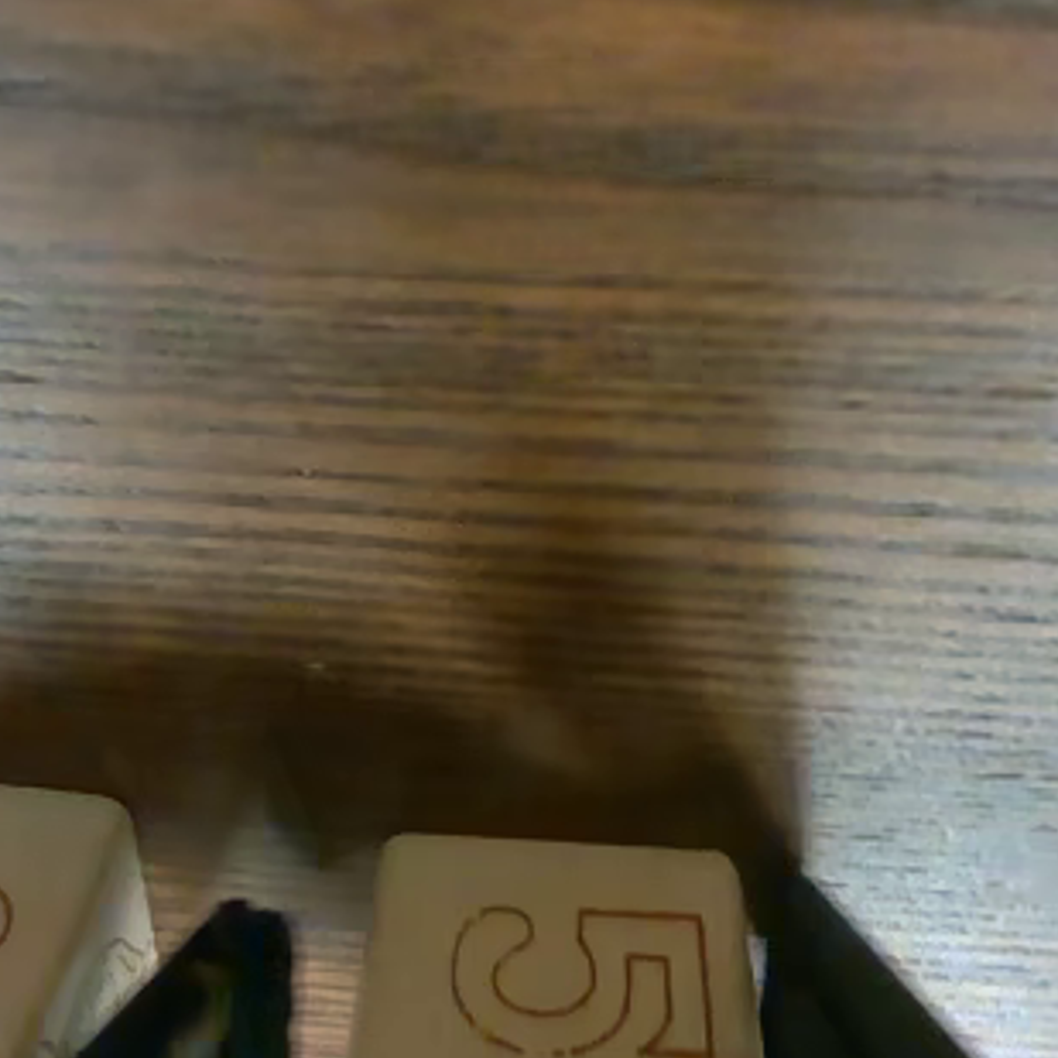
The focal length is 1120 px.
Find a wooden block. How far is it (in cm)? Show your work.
Position in the image: (556, 1035)
Endpoints: (364, 1006), (754, 1006)
Size in the image = 754 - 364 = 390 px
Real size ≈ 2.7 cm
Depth = focal length × real size / size in the image = 1120 × 2.7 / 390 = 7.8 cm
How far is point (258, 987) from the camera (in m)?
0.091
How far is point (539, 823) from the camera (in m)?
0.093
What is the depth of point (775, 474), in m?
0.072
